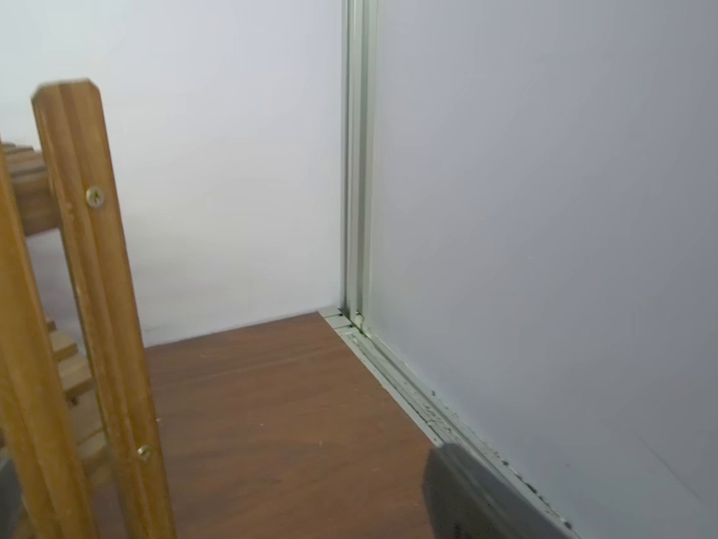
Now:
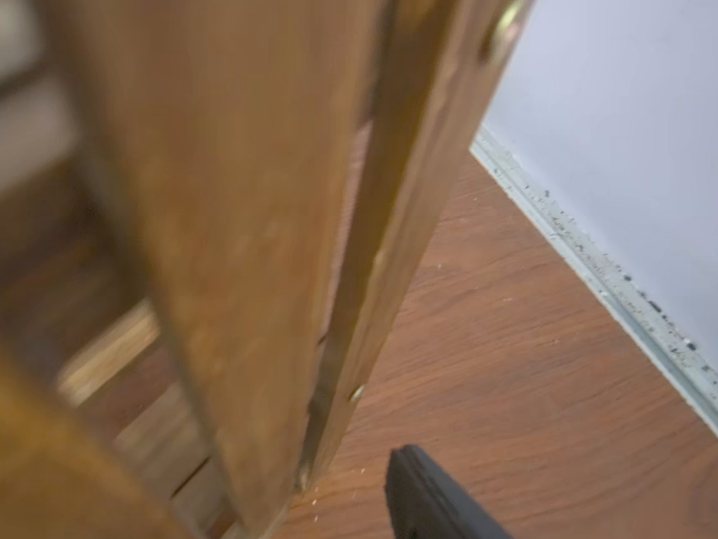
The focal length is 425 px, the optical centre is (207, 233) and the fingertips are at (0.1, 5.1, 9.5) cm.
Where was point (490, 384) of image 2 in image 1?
out of view
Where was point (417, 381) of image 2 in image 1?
out of view
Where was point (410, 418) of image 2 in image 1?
out of view
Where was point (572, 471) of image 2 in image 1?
out of view
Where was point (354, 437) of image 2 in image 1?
out of view
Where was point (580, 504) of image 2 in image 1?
out of view
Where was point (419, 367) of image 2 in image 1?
[292, 531]
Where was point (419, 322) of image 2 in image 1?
[297, 491]
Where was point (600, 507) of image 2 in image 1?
out of view
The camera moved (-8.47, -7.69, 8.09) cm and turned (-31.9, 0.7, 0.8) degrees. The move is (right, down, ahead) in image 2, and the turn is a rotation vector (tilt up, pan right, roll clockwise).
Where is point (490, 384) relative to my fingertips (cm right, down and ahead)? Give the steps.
In image 1: out of view, so can't triangulate
Depth by eye ≈ 27.5 cm
Right of the camera ≈ 18.3 cm
Down from the camera ≈ 9.1 cm
Offset = (right, down, depth) - fingertips = (18.3, 9.1, 27.5) - (0.1, 5.1, 9.5) = (18.2, 4.0, 18.0) cm
Would the fingertips close on that exact spot? no
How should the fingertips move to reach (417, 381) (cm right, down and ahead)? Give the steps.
In image 1: out of view, so can't triangulate
Depth by eye ≈ 28.2 cm
Right of the camera ≈ 13.9 cm
Down from the camera ≈ 9.2 cm
Offset = (right, down, depth) - fingertips = (13.9, 9.2, 28.2) - (0.1, 5.1, 9.5) = (13.8, 4.1, 18.7) cm
Would the fingertips close on that exact spot? no
